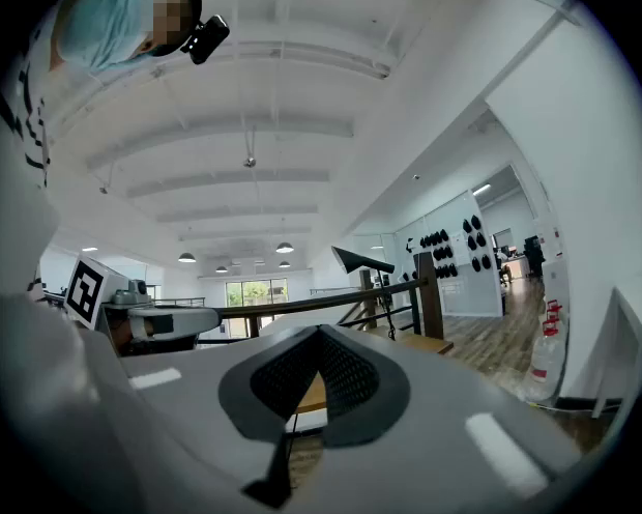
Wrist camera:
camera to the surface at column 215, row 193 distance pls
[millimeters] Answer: 3644 mm
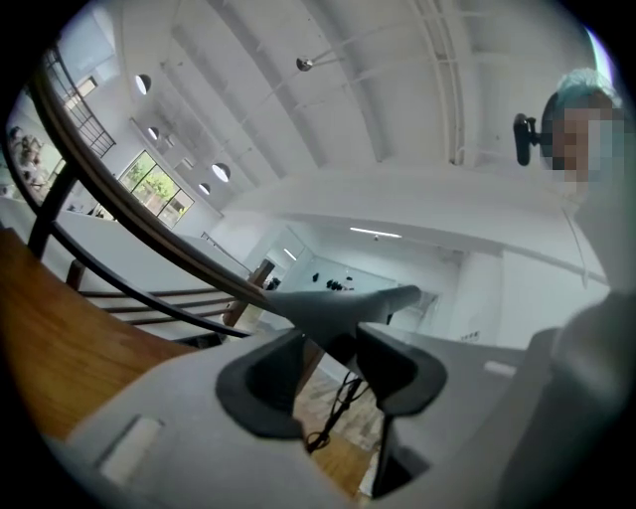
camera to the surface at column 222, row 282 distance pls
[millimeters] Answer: 465 mm
